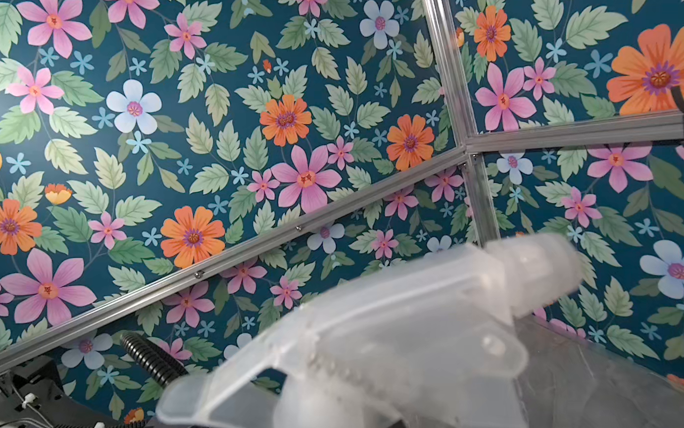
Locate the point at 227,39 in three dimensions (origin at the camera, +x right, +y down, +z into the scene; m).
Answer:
(-0.213, -0.299, 0.614)

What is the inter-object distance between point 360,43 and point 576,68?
1.222 feet

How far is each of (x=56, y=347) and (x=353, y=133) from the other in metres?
0.688

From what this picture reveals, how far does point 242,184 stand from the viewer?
64.7 centimetres

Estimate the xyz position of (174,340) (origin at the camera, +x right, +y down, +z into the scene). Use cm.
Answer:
(-33.9, 23.9, 63.6)

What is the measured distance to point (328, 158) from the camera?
2.307 feet

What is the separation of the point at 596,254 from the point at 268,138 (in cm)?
62.7

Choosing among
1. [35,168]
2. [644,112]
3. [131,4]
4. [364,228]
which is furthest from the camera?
[364,228]

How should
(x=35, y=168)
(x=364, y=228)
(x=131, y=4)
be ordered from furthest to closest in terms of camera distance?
(x=364, y=228), (x=131, y=4), (x=35, y=168)

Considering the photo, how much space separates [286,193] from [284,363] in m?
0.621

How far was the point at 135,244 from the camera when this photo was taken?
0.588m

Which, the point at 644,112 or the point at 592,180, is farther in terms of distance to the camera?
the point at 592,180

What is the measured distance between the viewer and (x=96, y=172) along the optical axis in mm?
555

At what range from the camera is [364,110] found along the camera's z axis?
0.719 meters

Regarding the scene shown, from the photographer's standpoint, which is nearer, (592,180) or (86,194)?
(86,194)

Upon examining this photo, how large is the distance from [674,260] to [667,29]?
296 millimetres

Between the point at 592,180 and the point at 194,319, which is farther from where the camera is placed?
the point at 194,319

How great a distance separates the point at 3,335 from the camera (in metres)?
0.526

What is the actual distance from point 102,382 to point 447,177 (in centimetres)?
83.3

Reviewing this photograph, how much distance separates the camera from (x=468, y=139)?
780 mm

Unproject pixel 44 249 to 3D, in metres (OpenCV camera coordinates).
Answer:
(-0.521, 0.058, 0.536)

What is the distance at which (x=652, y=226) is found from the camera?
21.18 inches

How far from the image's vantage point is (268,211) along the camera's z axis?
0.671m
